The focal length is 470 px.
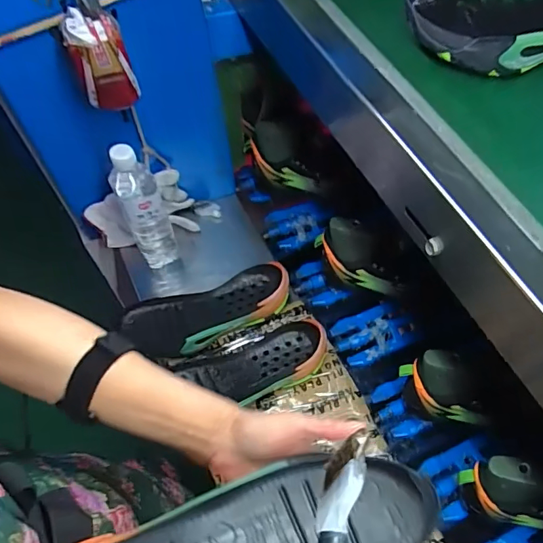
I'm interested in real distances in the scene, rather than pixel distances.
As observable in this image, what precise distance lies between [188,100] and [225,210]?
0.606 ft

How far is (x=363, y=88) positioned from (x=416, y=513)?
0.42 meters

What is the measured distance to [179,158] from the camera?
99.7 centimetres

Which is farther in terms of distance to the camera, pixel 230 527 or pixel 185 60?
pixel 185 60

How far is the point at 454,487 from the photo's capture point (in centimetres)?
61.2

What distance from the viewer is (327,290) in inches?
33.10

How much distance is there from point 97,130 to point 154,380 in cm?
50.1

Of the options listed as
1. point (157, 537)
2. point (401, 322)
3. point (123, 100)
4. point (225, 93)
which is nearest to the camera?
point (157, 537)

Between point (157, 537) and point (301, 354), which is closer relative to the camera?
point (157, 537)

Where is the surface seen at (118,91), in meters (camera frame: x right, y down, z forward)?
(-0.183, -0.212, 0.683)

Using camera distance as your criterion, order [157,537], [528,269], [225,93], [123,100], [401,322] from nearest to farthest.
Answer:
[157,537], [528,269], [123,100], [401,322], [225,93]

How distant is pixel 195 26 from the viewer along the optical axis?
771mm

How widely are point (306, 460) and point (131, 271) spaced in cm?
64.1

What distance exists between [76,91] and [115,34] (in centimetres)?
11.4

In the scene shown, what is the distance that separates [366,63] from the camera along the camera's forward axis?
522 millimetres

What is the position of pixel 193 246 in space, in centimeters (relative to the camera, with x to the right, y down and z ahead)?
(-13.3, -3.2, 90.3)

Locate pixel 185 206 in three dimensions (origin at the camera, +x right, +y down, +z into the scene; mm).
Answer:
(-146, -103, 920)

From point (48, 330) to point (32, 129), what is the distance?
481 mm

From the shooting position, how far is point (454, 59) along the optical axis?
49.3 centimetres

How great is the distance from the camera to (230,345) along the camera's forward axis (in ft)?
2.47

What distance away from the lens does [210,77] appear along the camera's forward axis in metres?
0.85

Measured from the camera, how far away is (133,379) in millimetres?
385
